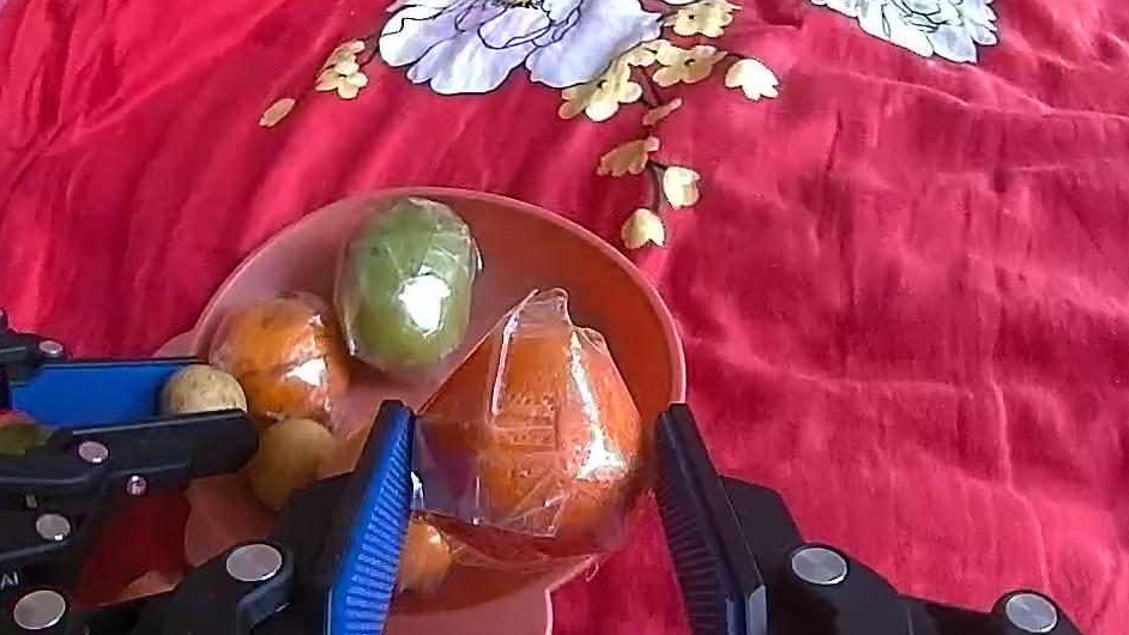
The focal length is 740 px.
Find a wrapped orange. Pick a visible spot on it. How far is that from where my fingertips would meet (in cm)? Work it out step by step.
Where the fingertips would meet: pixel (539, 445), depth ≈ 12.9 cm
Wrapped orange: pixel (536, 410), depth ≈ 10.5 cm
Forward = object depth - fingertip depth = 10.5 - 12.9 = -2.4 cm
Right of the fingertips ≈ -0.1 cm
Down from the fingertips ≈ -1.2 cm
Total distance = √(forward² + right² + down²) = √((-2.4)² + (-0.1)² + (-1.2)²) = 2.7 cm
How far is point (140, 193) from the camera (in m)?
0.283
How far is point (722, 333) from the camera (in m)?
0.205
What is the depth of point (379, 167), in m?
0.273
